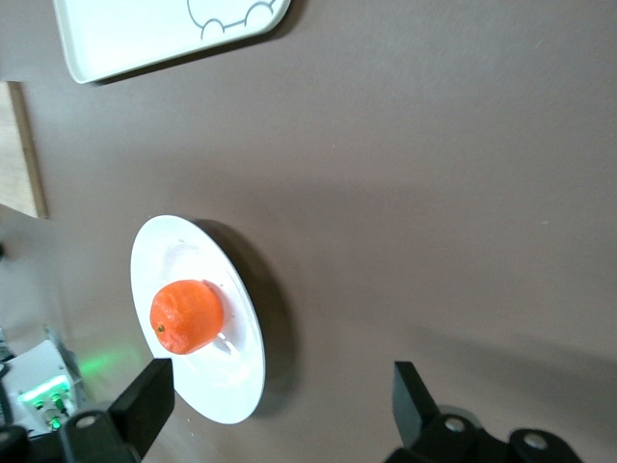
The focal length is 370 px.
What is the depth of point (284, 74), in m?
0.27
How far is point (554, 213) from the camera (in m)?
0.19
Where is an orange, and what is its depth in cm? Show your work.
Location: (187, 309)
Edges: (170, 284), (202, 347)
Size in pixels = √((202 - 170)² + (347 - 284)²) = 71 px
Real size ≈ 6.8 cm
Depth = focal length · real size / size in pixels = 370 · 6.8 / 71 = 35.4 cm
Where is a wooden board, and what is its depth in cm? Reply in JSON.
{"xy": [20, 180], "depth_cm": 71.2}
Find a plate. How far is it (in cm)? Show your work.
Location: (219, 378)
Edges: (157, 217), (238, 421)
Size in pixels = √((238 - 157)² + (421 - 217)²) = 219 px
Real size ≈ 21.6 cm
Depth = focal length · real size / size in pixels = 370 · 21.6 / 219 = 36.5 cm
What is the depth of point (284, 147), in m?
0.29
